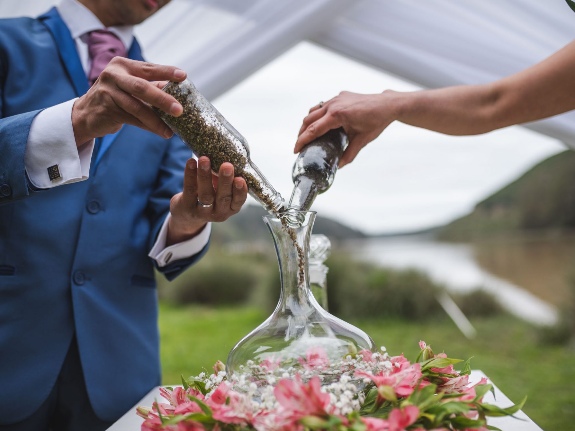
viewer distance to the white shirt cuff at pixel (56, 148) = 76.8 centimeters
depth to the clear glass decanter at pixel (295, 323) = 70.2 centimeters
the clear glass decanter at pixel (295, 323) width (real) = 19.9 centimeters
